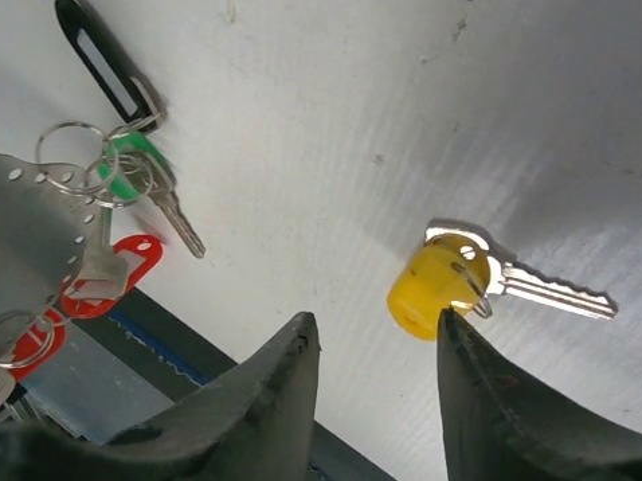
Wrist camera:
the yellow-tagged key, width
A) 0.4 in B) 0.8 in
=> B) 0.8 in
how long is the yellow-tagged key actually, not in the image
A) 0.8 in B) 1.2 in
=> B) 1.2 in
